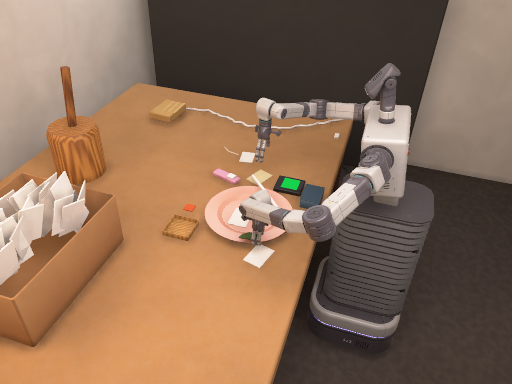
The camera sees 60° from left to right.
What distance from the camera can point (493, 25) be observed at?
3144 millimetres

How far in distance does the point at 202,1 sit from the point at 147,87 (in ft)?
2.689

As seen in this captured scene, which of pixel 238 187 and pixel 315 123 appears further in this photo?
pixel 315 123

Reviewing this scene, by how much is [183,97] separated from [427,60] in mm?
1808

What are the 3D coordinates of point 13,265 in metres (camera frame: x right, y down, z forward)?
(-0.827, 0.251, 1.498)

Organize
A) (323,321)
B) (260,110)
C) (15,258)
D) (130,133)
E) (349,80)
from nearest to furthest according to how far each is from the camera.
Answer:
(15,258) → (260,110) → (323,321) → (130,133) → (349,80)

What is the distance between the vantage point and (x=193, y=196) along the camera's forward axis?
2297 millimetres

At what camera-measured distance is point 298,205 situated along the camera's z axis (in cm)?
226.5

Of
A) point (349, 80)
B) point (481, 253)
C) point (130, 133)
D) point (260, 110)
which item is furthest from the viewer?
point (349, 80)

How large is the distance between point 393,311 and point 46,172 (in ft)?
6.594

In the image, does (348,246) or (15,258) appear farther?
(348,246)

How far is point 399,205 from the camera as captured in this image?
1992mm

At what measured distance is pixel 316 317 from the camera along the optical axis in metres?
2.363

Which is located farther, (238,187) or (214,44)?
(214,44)

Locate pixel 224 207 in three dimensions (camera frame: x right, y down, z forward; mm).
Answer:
(-159, 78, 2222)

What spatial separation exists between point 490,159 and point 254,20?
227.1 cm

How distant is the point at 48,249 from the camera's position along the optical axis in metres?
1.936

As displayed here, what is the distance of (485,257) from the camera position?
303.4 centimetres

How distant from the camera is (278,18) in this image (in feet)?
11.045

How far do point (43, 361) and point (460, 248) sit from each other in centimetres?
269.5

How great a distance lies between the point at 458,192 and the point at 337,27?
1.671 metres

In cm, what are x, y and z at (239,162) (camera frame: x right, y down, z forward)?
(-9.7, -17.3, 257.3)

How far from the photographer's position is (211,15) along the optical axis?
3.517 metres
